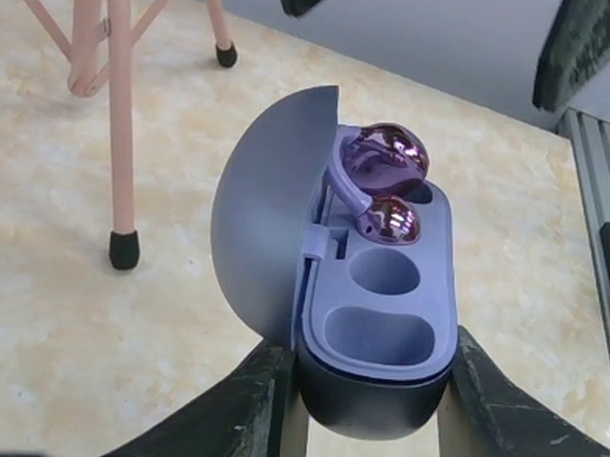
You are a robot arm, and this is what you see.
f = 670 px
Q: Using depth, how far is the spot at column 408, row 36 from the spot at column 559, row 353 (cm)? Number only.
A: 42.9
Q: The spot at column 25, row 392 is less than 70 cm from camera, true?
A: yes
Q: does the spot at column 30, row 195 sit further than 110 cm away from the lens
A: no
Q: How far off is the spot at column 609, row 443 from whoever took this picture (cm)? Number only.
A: 47.9
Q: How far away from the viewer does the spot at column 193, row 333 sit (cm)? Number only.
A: 45.5
